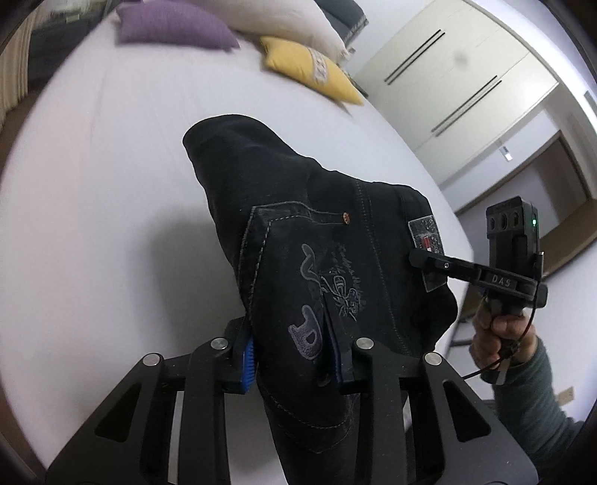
Q1. Which is nearer to us in this shot, the point at (365,129) or the point at (205,383)?
A1. point at (205,383)

Q2. Let me know the depth of the point at (136,200). [m] A rough figure will do. Leave out the unit.
A2. 0.25

Q3. Locate the yellow pillow and estimate the distance from the camera (m).
A3. (313,67), 0.79 m

